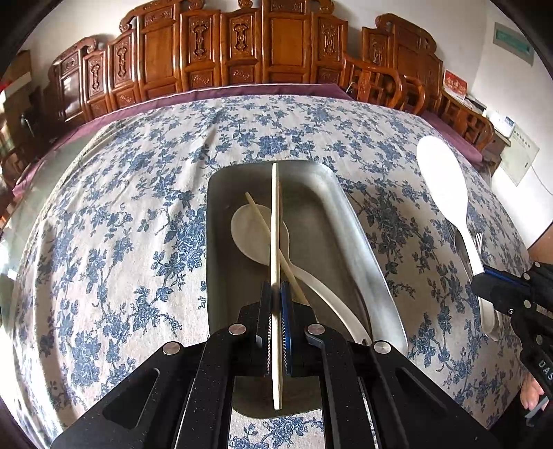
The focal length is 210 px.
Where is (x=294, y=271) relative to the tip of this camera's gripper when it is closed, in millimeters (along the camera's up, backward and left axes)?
(7, -33, -14)

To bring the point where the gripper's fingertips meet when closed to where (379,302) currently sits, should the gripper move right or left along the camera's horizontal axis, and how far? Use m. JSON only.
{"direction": "right", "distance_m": 0.077}

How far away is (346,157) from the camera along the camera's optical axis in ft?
1.03

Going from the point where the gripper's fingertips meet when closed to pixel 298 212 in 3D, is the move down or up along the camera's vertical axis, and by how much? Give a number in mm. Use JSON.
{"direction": "up", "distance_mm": 60}

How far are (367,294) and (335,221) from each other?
82mm

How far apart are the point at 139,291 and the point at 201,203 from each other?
123mm

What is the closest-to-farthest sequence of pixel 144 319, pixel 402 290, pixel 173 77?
pixel 144 319
pixel 402 290
pixel 173 77

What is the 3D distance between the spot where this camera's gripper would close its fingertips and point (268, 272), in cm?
6.2

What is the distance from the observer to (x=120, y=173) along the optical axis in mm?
277

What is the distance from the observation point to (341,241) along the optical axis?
201 mm

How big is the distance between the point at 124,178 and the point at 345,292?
13.73 inches

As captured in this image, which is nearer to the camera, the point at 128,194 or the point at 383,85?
the point at 128,194

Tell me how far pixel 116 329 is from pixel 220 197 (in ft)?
0.55

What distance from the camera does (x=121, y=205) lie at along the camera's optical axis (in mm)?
232

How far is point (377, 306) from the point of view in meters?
0.14

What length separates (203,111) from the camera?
413 millimetres

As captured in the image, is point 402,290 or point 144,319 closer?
point 144,319

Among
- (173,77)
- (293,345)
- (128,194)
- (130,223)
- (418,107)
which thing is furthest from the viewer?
(173,77)

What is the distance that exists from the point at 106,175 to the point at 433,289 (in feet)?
1.67

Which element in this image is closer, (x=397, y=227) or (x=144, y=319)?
(x=144, y=319)

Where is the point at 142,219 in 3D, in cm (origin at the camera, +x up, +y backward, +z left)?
(1.9, -22.2, 16.2)

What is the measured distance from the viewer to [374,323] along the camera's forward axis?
14.8cm

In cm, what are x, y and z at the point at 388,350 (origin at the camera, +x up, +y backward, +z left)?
(-4.2, -6.1, -4.1)

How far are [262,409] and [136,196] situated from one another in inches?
11.23

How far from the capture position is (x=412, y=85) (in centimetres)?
57.6

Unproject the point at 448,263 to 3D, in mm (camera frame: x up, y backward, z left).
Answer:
(-36, -205, -220)

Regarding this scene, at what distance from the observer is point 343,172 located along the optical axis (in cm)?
28.8
